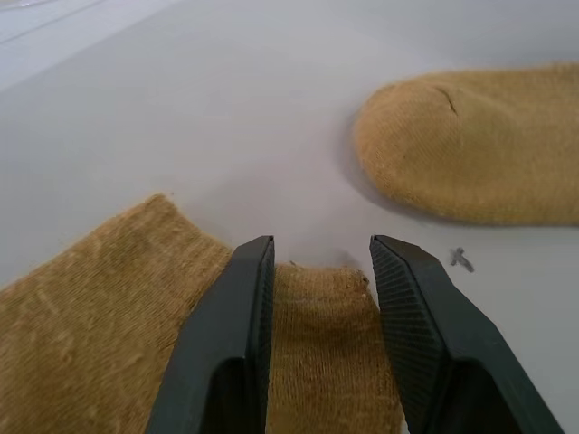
Looking through the camera, pixel (29, 89) is about 0.15 m away.
Looking through the camera, pixel (400, 203) is about 0.12 m away.
Looking through the camera, pixel (300, 398) is about 0.09 m away.
